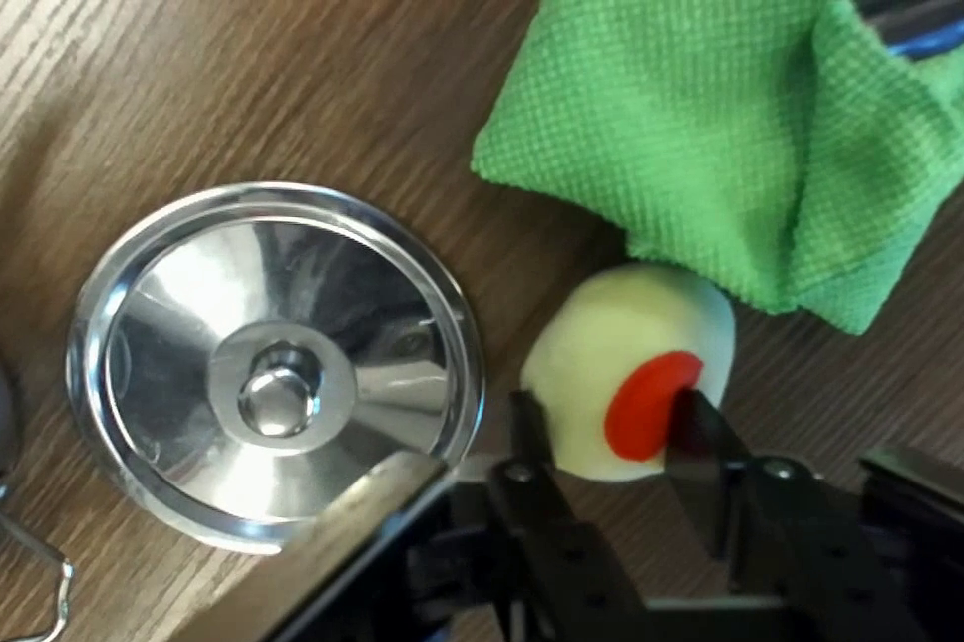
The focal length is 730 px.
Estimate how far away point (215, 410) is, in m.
0.188
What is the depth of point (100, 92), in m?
0.159
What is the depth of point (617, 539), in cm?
22.1
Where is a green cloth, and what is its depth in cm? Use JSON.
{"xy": [724, 121], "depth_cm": 14.3}
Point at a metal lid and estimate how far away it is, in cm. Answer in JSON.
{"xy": [276, 360], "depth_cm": 18.3}
